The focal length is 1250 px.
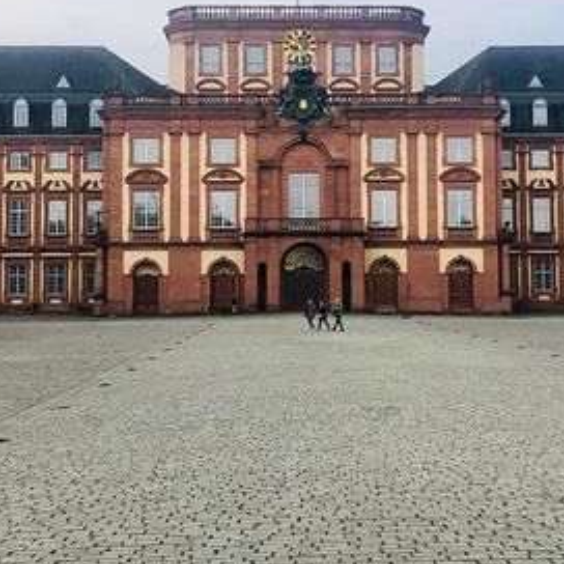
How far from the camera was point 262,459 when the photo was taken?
13.6 m

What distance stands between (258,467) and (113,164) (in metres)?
62.0

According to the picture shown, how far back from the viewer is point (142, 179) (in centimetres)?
7389

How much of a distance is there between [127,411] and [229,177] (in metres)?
55.3

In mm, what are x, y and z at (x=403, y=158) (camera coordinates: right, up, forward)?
(7186, 7298, 73728)

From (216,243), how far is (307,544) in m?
64.5

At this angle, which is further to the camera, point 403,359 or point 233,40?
point 233,40

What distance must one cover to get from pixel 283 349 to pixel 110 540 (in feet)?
84.2

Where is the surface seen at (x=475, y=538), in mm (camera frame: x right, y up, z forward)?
(1450, -1901, 9509)

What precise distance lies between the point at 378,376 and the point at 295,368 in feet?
9.77

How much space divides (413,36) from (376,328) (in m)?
31.2

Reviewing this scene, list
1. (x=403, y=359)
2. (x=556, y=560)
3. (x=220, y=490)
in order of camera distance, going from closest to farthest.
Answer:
1. (x=556, y=560)
2. (x=220, y=490)
3. (x=403, y=359)

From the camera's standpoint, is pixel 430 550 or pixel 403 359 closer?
pixel 430 550

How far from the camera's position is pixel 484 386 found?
73.9 ft

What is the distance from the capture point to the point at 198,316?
71.1m

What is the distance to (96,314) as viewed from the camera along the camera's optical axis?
7344cm

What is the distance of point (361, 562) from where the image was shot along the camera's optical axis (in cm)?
878

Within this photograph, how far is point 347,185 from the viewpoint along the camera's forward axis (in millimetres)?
73443

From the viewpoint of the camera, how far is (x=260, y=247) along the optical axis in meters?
73.2

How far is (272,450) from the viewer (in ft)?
46.8

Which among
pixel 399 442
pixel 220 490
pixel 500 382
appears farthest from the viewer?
pixel 500 382

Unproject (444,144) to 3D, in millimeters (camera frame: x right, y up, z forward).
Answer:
(9664, 8171, 73740)

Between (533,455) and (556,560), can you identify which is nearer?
(556,560)
